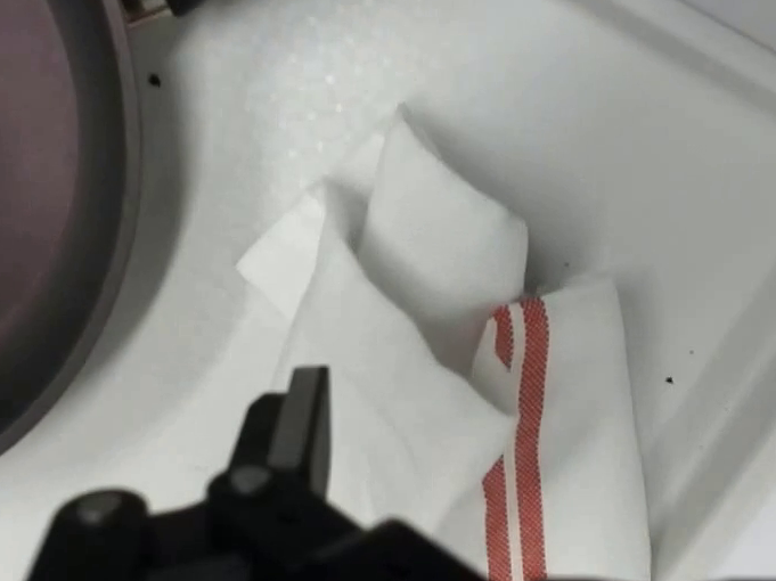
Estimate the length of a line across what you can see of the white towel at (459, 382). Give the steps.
Actual size ≈ 20.6 cm
Edges: (271, 228), (646, 536)
Apparent size = √((646 - 271)² + (536 - 228)²) = 485 px
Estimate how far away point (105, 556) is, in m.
0.097
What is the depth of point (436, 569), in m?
0.091
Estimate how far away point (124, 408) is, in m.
0.364
